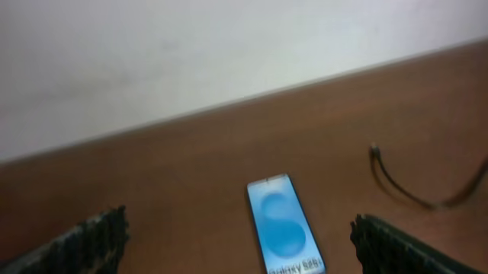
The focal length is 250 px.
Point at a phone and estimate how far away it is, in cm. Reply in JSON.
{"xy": [290, 251], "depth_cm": 32.9}
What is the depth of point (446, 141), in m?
0.42
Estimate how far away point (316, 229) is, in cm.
34.6
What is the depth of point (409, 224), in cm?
32.7
